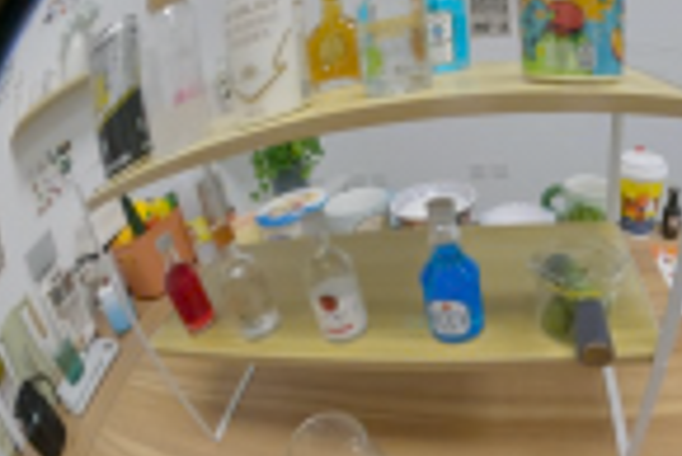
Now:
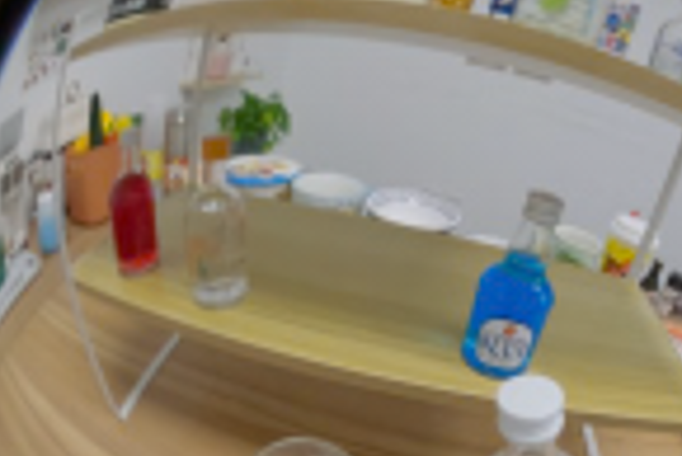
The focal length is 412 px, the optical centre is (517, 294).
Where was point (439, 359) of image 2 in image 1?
[415, 337]
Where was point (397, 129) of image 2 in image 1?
hidden
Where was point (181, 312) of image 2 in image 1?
[237, 348]
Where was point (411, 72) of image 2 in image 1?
hidden
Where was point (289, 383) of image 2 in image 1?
[348, 376]
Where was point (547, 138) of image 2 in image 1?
hidden
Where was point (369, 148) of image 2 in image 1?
[405, 142]
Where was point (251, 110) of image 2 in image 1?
[279, 146]
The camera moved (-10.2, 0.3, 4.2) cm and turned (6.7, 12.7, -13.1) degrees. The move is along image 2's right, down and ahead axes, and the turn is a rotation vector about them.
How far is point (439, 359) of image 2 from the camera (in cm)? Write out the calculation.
Same point in image 1: (415, 337)
Lens distortion: small
With the camera's turn undone = (415, 337) rotated by (-6.7, -12.7, 13.1) degrees = (295, 354)
Disparity in x = 295 - 439 = -144 px
Pixels from centre = 295 - 517 = -222 px
Depth = (focal length * move right - pixels from centre * move ahead) / disparity = (412 * (-10.2) - (-222) * 4.2) / (-144) = (-4202.4 - (-932.4)) / (-144) = -3270 / (-144) = 22.7 cm
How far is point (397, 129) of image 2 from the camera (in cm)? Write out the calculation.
Same point in image 1: hidden, so can't triangulate
Estimated depth ≈ 180.0 cm
